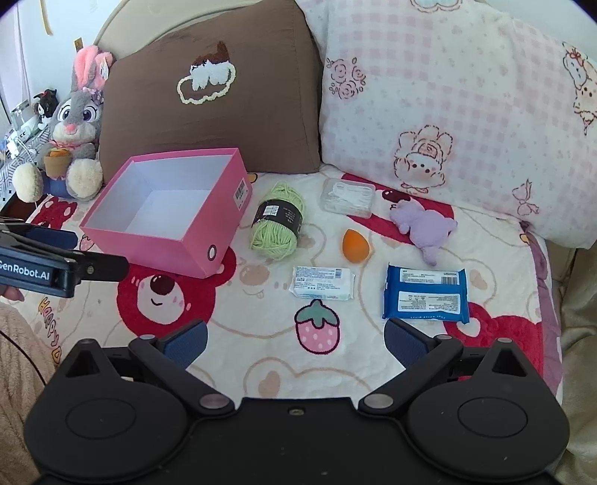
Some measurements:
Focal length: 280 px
Q: How much jaw opening does the small white packet at (326, 283) require (millimeters)? Return JSON.
A: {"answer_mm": 45}
Q: If you measured the small white packet at (326, 283) with a tape, what would you get along its longest side (millimeters)? Return JSON.
A: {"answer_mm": 87}
Q: Which one is more distant from the lens: the brown pillow at (262, 47) or the pink box at (171, 211)? Return JSON.
A: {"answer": "pink box"}
